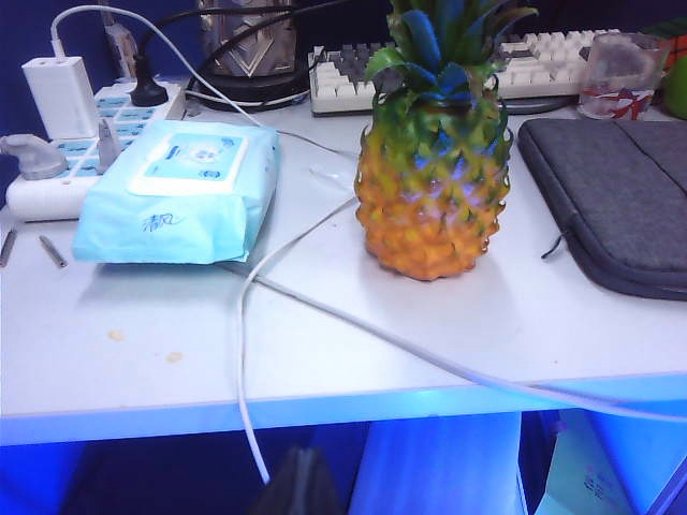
distance from fingertips to the pineapple (centimetres): 21.7
